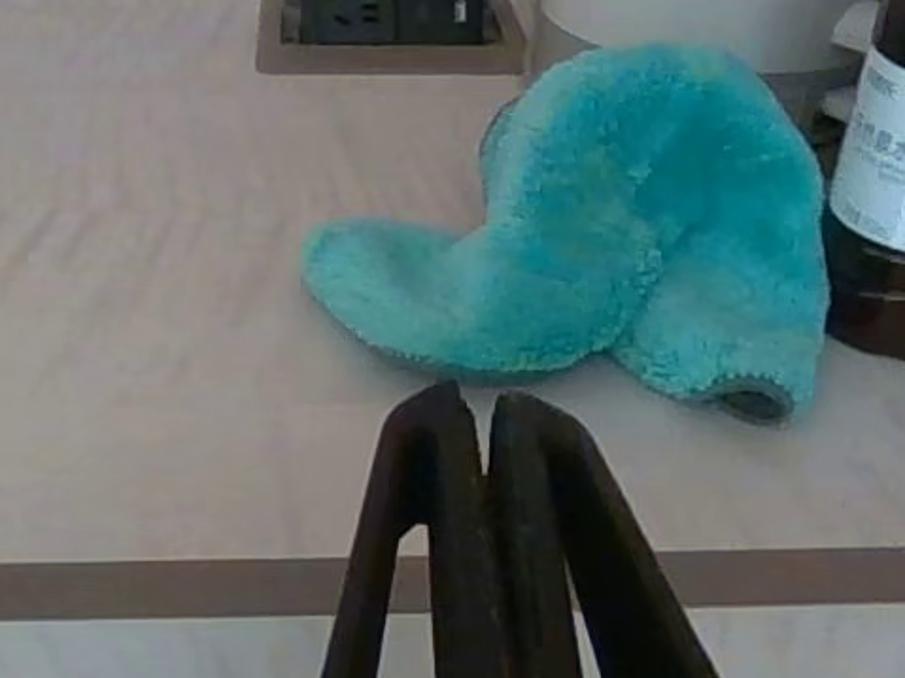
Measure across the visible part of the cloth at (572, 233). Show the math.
Physical span ≈ 10.3 cm
Edges: (553, 372), (599, 50)
Span in pixels = √((599 - 553)² + (372 - 50)²) = 325 px
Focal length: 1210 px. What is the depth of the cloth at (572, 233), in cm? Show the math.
Depth = focal length · physical span / span in pixels = 1210 · 10.3 / 325 = 38.3 cm
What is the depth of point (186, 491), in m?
0.337
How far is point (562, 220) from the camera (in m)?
0.366
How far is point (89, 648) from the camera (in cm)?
32.3
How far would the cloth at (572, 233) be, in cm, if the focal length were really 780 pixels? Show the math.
Depth = focal length · physical span / span in pixels = 780 · 10.3 / 325 = 24.7 cm
